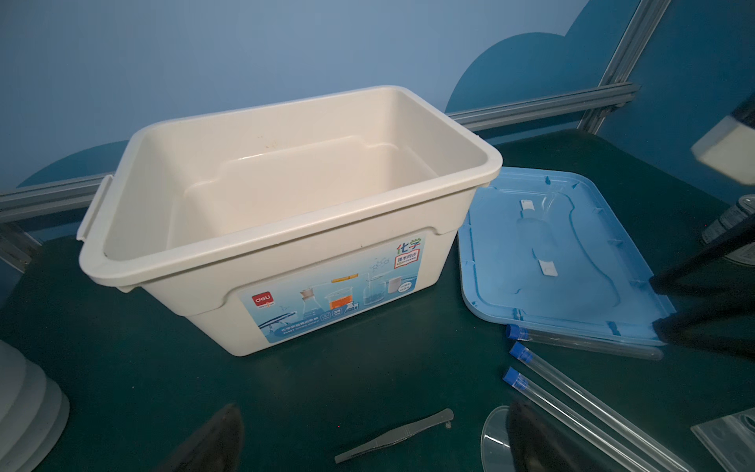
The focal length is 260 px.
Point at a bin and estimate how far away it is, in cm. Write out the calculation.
Position in the image: (286, 222)
Edges: (78, 259), (474, 194)
Span in pixels = √((474 - 78)² + (259 - 194)²) = 401 px
Real span ≈ 29.6 cm
Depth = focal length × real span / span in pixels = 260 × 29.6 / 401 = 19.2 cm
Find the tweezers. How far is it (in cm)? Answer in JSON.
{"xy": [396, 435], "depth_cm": 24.9}
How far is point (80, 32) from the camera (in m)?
0.308
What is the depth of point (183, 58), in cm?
35.1
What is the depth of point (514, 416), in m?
0.088
